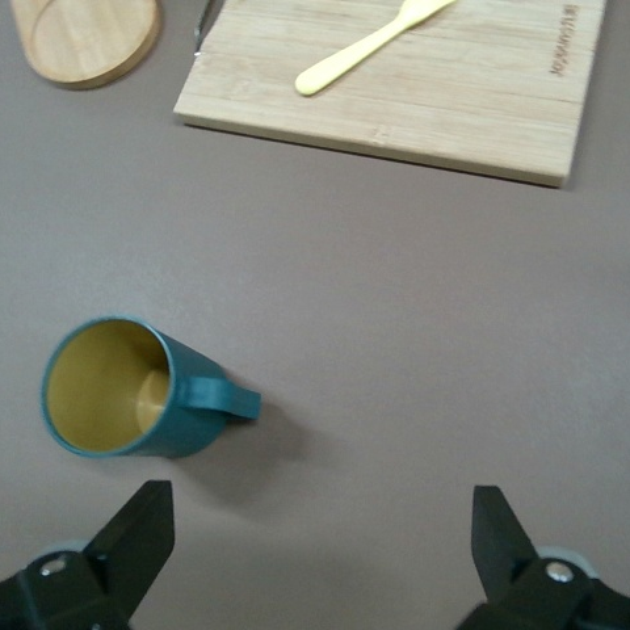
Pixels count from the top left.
sideways offset of the board seen at (478, 91) from fingertips (m; use signs: + is right) = +0.11
L/R offset from the gripper to the teal cup (m; positive means right) = -0.15
forward gap from fingertips along the gripper's axis to the teal cup (m) = 0.20
the board seen at (478, 91) ahead of fingertips along the gripper's axis (m) = 0.25
